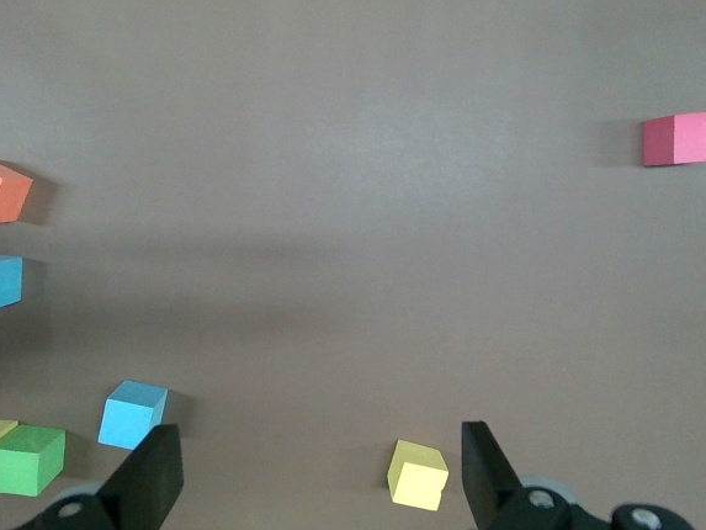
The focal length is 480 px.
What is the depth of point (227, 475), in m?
0.674
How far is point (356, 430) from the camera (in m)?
0.673
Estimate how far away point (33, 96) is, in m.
0.593
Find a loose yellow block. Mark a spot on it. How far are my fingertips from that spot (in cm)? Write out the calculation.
Where the fingertips would meet: at (322, 430), depth ≈ 16.4 cm
Loose yellow block: at (417, 476), depth ≈ 62.4 cm
Ahead = object depth − fingertip depth = 62.4 − 16.4 = 46.0 cm
Right of the fingertips ≈ 9.4 cm
Down from the fingertips ≈ 22.8 cm
Straight-line distance = √(ahead² + right² + down²) = √(46.0² + 9.4² + 22.8²) = 52.2 cm
